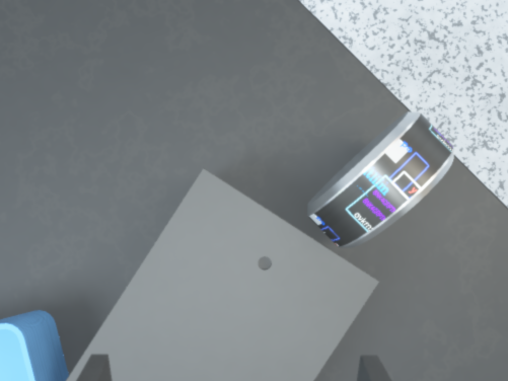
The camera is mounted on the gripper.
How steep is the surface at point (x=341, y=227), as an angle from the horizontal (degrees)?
61 degrees.
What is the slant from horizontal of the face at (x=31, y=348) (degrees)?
89 degrees.
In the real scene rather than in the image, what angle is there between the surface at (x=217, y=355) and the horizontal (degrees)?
0 degrees.
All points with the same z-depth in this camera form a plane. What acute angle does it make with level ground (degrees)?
5 degrees.
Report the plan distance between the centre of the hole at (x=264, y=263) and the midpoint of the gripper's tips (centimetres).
3.6 centimeters.
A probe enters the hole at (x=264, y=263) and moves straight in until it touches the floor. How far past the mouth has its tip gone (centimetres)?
0.5 centimeters.
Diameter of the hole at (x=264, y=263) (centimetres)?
0.8 centimeters.
